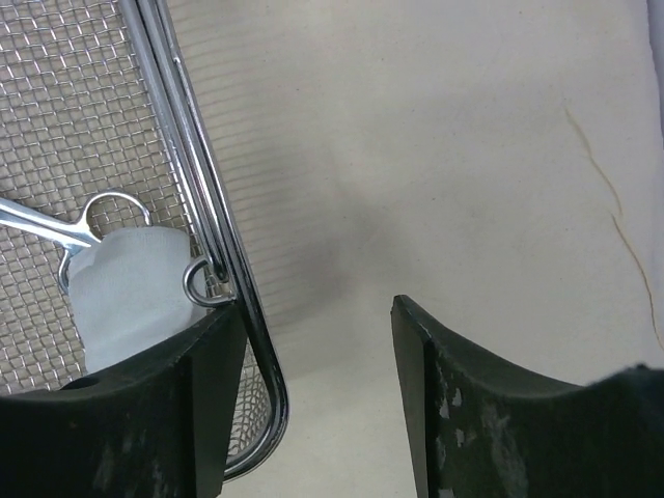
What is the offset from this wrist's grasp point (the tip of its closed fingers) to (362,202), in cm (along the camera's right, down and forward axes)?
(1.9, -4.4, 5.0)

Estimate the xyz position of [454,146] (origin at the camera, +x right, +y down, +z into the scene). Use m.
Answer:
(0.060, -0.053, 0.203)

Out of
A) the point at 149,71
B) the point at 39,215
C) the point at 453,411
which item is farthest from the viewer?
the point at 39,215

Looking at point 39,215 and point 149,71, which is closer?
point 149,71

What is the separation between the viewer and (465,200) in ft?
0.68

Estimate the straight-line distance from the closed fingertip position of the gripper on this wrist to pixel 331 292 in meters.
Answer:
0.05

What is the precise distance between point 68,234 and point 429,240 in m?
0.17

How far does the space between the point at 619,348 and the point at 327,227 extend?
19.0 cm

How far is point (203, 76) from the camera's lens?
0.585ft

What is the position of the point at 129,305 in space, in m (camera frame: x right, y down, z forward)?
(-0.091, 0.024, 0.179)

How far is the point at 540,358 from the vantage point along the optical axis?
0.23 metres

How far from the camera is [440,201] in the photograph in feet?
0.68

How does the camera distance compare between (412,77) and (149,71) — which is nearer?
(149,71)

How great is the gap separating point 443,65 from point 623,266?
153 millimetres

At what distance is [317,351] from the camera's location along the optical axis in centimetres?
20.6

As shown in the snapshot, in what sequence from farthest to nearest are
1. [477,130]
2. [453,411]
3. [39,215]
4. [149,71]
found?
[477,130] → [39,215] → [149,71] → [453,411]

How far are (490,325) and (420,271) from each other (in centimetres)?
5.2

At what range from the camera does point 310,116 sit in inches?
7.44

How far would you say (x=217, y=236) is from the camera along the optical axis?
0.382 ft

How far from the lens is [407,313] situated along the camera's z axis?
4.74 inches

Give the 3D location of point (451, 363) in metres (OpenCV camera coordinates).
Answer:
(0.024, 0.023, 0.082)

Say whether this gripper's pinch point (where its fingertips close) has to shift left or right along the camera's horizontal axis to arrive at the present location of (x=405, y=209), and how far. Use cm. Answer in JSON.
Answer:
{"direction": "right", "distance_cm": 4.1}

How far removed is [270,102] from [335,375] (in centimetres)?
13.7

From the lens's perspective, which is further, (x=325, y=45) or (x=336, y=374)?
(x=336, y=374)

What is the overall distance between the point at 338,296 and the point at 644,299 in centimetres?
18.4

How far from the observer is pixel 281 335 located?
0.662 ft

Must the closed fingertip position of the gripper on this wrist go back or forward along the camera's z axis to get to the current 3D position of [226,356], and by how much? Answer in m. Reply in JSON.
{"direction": "back", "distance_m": 0.030}
